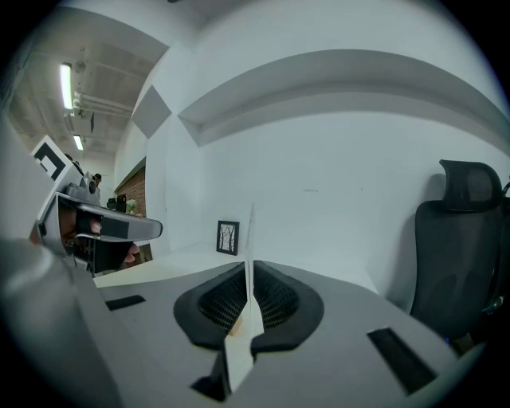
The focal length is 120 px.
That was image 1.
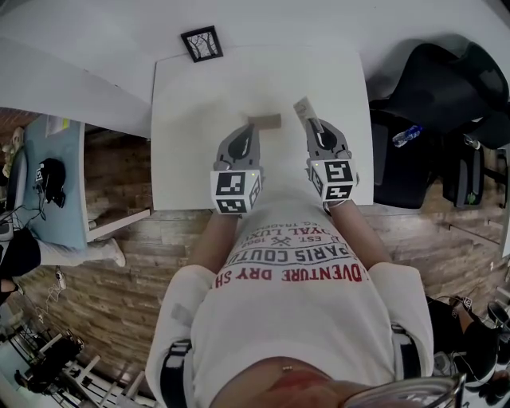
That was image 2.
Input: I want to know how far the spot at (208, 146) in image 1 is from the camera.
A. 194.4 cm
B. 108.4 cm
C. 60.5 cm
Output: C
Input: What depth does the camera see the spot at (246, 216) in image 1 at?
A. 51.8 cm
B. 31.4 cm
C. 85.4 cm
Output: A
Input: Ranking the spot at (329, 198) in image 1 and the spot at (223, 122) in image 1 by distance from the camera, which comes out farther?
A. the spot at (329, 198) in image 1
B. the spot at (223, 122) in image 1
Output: B
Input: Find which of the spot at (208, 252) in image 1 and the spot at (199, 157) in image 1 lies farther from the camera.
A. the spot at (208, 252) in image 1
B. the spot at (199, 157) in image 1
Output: B
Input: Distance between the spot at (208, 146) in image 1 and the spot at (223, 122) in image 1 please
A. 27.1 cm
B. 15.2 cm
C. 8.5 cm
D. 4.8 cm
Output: B
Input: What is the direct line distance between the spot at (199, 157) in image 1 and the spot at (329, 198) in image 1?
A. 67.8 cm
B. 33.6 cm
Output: A
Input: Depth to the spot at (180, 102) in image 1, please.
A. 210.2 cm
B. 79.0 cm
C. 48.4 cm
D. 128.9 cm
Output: C
